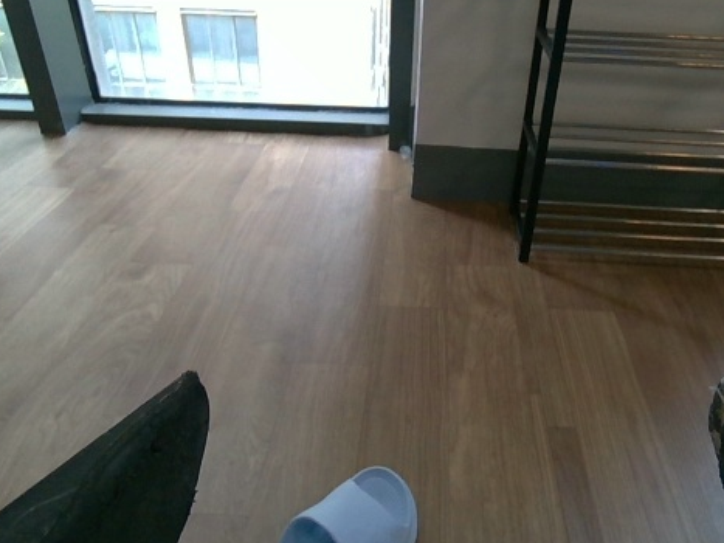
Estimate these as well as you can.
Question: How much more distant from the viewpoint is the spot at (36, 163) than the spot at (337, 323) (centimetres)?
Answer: 55.9 cm

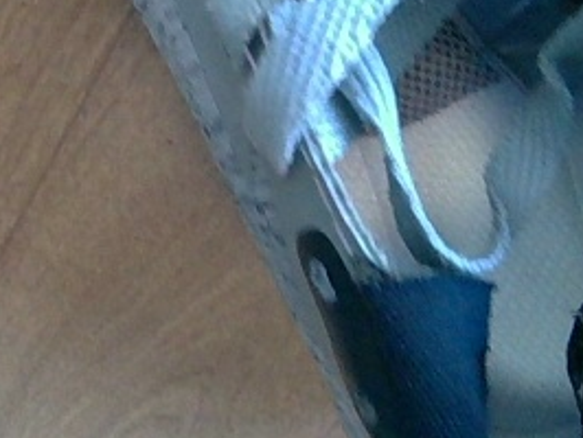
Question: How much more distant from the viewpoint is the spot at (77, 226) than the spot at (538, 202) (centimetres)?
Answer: 11.0 cm

